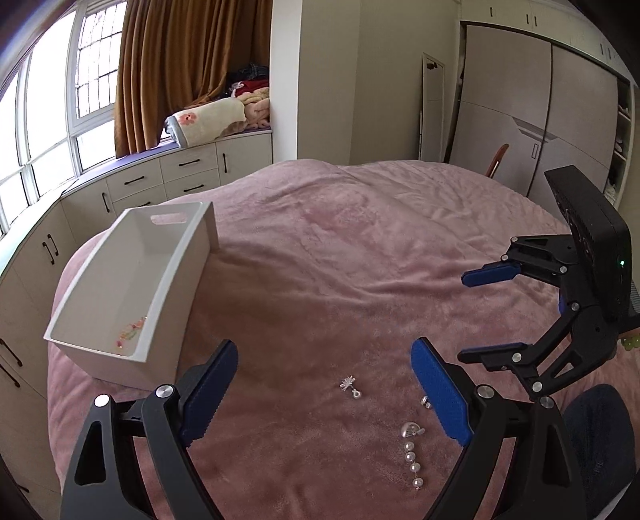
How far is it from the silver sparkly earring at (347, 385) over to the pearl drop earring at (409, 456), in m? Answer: Approximately 0.113 metres.
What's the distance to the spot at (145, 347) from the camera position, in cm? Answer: The depth is 17.2 centimetres.
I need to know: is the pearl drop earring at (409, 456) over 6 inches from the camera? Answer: yes
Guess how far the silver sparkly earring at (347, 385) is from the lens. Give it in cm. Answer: Its depth is about 26.3 centimetres.
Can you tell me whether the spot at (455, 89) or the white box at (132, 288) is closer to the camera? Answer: The white box at (132, 288) is closer to the camera.
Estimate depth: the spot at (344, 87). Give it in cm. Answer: The camera is 109.4 centimetres from the spot at (344, 87).
